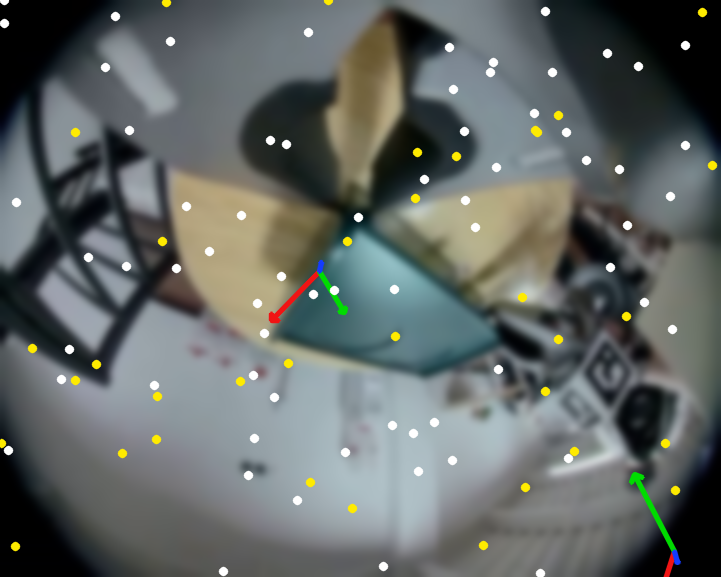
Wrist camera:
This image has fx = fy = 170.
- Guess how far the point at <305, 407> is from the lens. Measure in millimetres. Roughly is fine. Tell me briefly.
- The point at <305, 407> sits 1425 mm from the camera.
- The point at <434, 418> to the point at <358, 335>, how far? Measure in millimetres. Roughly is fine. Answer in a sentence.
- A string stretched from the point at <434, 418> to the point at <358, 335> would measure 2593 mm.
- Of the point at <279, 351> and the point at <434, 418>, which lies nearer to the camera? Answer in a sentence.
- Of the point at <279, 351> and the point at <434, 418>, the camera is closer to the point at <279, 351>.
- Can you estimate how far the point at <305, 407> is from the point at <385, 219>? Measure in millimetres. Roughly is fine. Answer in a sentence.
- distance from the point at <385, 219> to the point at <305, 407> is roughly 1828 mm
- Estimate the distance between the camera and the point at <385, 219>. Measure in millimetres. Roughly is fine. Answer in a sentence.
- From where the picture was taken, the point at <385, 219> is about 127 mm away.
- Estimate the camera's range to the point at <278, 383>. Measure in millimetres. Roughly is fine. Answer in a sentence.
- Along the camera's viewing axis, the point at <278, 383> is 1461 mm out.
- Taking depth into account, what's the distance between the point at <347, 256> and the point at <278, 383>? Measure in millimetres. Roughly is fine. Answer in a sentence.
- Measured point to point, the point at <347, 256> and the point at <278, 383> are 1800 mm apart.
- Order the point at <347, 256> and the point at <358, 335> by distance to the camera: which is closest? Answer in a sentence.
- In the comparison between the point at <347, 256> and the point at <358, 335>, the closer to the camera is the point at <347, 256>.
